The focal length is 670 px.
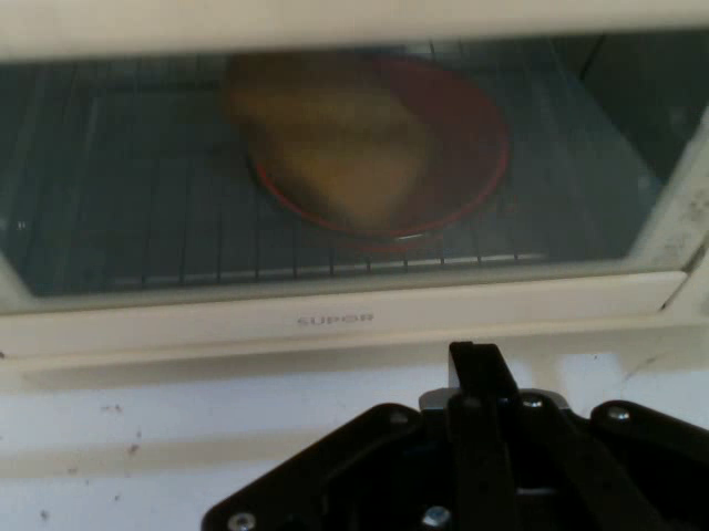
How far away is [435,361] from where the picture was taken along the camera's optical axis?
431mm

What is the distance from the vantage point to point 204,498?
1.258 ft

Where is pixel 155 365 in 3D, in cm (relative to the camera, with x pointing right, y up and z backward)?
(-12.7, -6.5, -43.0)

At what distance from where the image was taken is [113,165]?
0.328 meters

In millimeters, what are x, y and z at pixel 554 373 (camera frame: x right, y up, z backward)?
(126, -69, -426)

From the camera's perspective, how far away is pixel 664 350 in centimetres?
43.6

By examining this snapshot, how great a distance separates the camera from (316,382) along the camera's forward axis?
1.387 ft

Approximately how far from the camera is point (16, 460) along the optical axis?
0.395m

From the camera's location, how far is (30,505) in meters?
0.381

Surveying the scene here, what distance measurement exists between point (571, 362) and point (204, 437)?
0.766 feet

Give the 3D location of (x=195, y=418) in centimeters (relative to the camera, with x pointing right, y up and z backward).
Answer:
(-9.7, -9.4, -41.0)

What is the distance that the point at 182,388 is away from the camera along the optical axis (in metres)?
0.421

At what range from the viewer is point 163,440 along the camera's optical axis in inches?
15.82

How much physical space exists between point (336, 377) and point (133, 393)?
0.414ft

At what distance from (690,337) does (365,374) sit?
8.43 inches

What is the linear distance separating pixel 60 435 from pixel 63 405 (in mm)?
19

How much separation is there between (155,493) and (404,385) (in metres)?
0.159

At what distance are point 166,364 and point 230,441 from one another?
6.9cm
